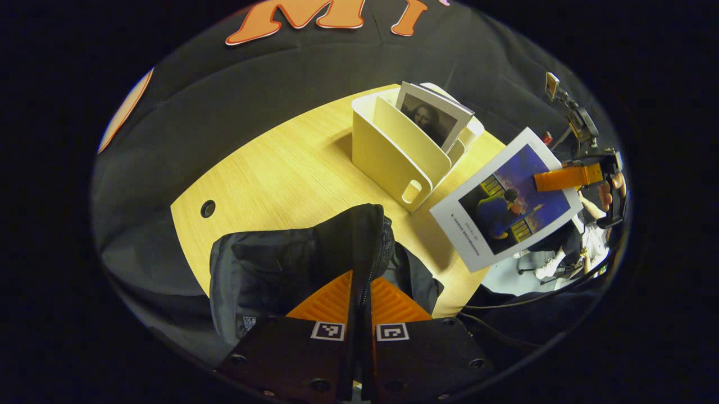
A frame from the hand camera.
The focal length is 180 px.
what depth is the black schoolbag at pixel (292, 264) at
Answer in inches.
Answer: 12.3 in.
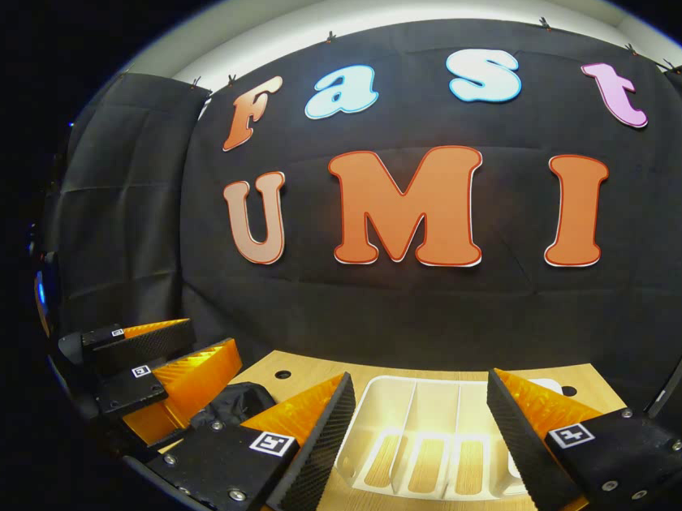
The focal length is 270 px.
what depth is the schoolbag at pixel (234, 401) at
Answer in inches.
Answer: 20.6 in.
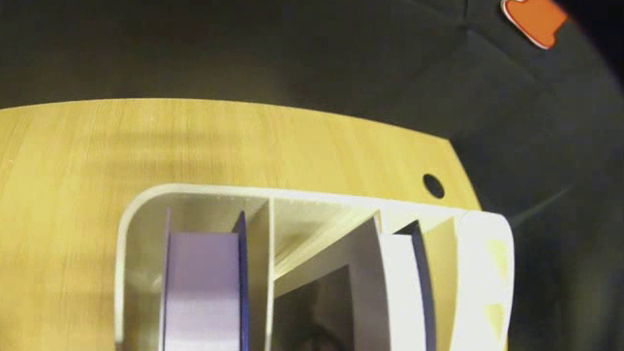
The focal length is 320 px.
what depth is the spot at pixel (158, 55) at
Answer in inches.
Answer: 13.5 in.
